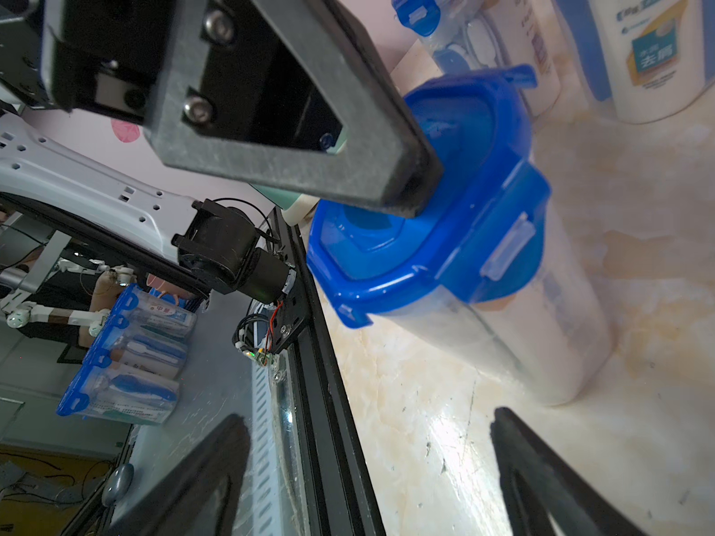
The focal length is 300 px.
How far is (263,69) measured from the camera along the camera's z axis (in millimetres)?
92

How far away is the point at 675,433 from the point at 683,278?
7.1cm

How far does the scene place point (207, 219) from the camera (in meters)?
0.367

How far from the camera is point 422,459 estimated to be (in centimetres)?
20.3

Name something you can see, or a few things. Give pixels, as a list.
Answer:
- toiletry kit (555, 333)

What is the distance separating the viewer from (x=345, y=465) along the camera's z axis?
0.819 feet

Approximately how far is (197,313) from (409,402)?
0.674 metres

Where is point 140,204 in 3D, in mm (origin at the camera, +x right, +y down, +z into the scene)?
(-236, -64, 335)

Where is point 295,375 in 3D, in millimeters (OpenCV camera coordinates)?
(-69, 113, 348)

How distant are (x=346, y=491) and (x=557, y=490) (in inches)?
8.16

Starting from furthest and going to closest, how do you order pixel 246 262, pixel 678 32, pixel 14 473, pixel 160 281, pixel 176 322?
pixel 14 473, pixel 160 281, pixel 176 322, pixel 246 262, pixel 678 32

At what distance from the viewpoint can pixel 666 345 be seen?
5.60 inches

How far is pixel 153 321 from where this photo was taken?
64.9 centimetres

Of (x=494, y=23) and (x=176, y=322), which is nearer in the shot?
(x=494, y=23)

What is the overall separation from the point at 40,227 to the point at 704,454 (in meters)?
1.071

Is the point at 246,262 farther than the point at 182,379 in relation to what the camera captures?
No

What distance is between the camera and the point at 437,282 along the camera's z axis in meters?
0.073

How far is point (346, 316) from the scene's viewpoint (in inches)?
3.82
